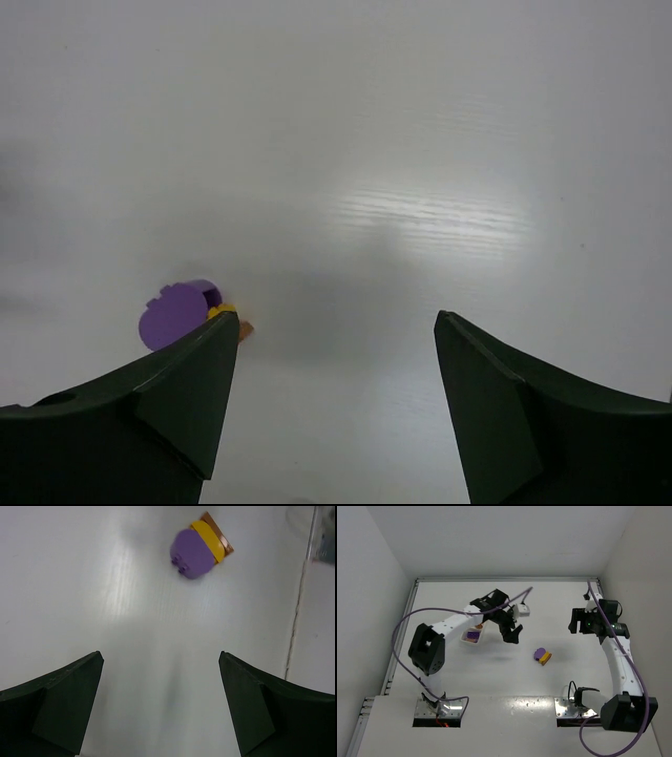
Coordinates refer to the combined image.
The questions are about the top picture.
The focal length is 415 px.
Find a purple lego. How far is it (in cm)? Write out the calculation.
Pixel: (172, 313)
Opposite edges: (139, 334), (214, 285)
Span in the image = √((214 - 139)² + (334 - 285)²) = 90 px
True span ≈ 6.8 cm
Distance = focal length × true span / span in the image = 415 × 6.8 / 90 = 31.4 cm
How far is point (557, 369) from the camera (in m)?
0.09
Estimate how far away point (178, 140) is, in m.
0.34
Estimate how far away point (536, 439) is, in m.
0.07
